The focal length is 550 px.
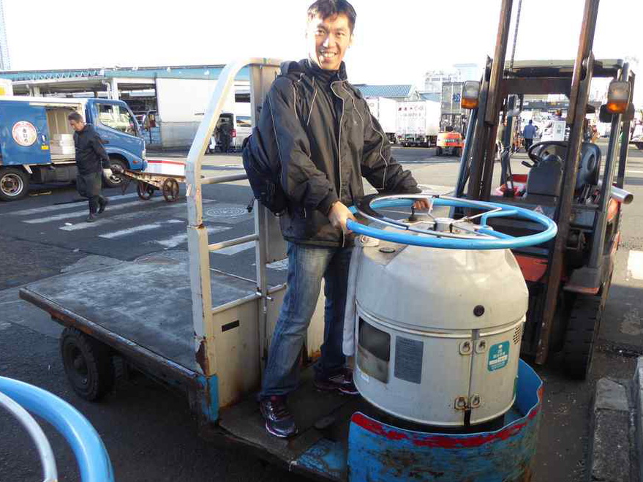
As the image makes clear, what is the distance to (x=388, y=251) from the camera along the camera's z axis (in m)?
2.37

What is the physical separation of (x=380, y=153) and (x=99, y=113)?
1474 cm

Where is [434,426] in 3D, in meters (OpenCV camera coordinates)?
(0.48, 0.79, 2.30)

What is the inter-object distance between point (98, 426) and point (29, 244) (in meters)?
6.51

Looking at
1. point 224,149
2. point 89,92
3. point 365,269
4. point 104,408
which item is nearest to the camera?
point 365,269

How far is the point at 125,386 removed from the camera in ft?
13.9

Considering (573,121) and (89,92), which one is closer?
(573,121)

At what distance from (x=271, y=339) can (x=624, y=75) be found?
3.65 meters

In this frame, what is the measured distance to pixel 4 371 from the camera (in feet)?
14.8

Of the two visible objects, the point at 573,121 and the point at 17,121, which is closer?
the point at 573,121

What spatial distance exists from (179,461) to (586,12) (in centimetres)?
406

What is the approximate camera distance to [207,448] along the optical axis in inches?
134

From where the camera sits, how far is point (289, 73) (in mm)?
2613

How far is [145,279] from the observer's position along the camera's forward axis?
475cm

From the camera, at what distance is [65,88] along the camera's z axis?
115 feet

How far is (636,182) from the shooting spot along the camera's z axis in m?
17.1

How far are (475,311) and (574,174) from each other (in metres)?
2.43

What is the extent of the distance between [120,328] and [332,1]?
244cm

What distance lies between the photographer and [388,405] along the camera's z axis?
2.36 meters

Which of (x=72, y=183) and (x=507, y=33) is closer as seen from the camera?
(x=507, y=33)

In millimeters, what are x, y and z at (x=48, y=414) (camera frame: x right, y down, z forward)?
(-647, 411, 1280)

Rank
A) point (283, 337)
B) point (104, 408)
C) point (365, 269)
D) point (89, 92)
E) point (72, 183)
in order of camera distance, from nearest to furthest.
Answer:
point (365, 269), point (283, 337), point (104, 408), point (72, 183), point (89, 92)

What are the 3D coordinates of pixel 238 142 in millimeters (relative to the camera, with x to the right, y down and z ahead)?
(-4623, -5514, 30597)
